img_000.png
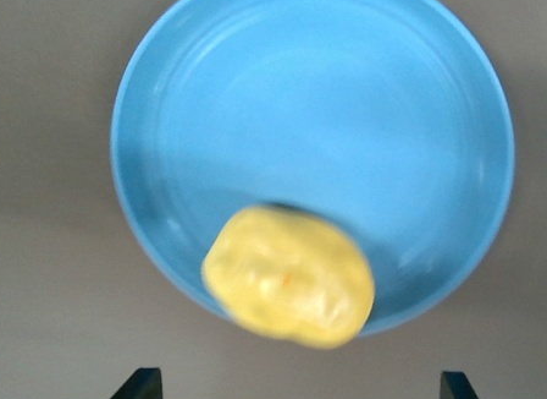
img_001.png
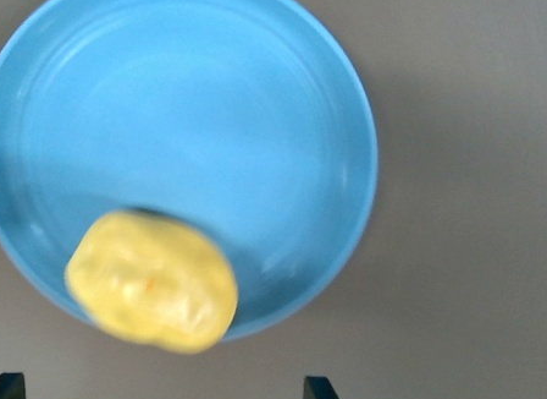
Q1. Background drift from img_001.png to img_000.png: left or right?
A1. Right.

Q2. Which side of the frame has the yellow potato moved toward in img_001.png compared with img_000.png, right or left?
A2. Left.

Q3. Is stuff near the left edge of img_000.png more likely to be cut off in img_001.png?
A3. Yes.

